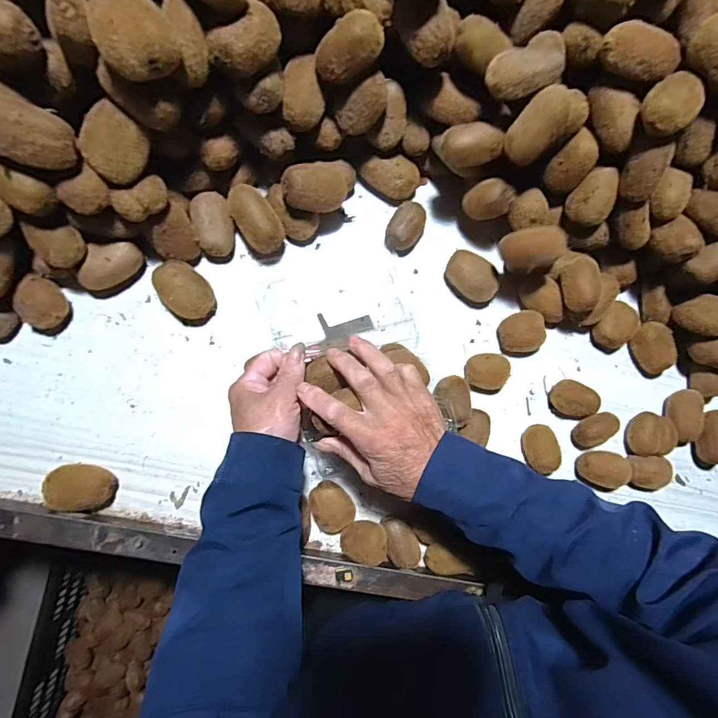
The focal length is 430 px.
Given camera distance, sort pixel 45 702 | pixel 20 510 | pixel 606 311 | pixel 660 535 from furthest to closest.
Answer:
pixel 45 702 > pixel 606 311 > pixel 20 510 > pixel 660 535

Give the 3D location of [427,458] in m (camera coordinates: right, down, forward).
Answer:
(0.063, 0.090, 0.367)

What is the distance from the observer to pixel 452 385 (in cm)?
49.4

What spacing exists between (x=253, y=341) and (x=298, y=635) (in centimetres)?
31.5

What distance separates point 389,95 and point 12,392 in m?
0.524

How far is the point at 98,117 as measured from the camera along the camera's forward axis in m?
0.425

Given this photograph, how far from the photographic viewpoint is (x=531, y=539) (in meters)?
0.332

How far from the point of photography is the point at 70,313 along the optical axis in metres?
0.510

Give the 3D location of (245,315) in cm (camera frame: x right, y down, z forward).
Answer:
(-13.1, -4.8, 52.4)

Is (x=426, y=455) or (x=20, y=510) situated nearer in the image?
(x=426, y=455)

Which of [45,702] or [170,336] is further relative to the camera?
[45,702]

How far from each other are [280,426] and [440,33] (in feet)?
1.275

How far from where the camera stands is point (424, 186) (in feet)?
1.845

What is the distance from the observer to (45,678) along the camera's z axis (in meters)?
0.997

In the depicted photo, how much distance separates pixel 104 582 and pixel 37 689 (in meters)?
0.246

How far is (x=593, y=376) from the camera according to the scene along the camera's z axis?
548mm

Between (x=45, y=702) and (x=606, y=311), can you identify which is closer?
(x=606, y=311)

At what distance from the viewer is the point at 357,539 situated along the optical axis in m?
0.452

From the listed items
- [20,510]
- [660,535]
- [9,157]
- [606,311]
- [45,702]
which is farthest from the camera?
[45,702]

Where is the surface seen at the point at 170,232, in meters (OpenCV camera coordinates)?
(-0.198, -0.131, 0.486)

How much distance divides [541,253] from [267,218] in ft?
0.993

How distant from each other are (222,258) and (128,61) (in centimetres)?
19.4

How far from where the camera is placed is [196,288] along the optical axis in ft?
1.608
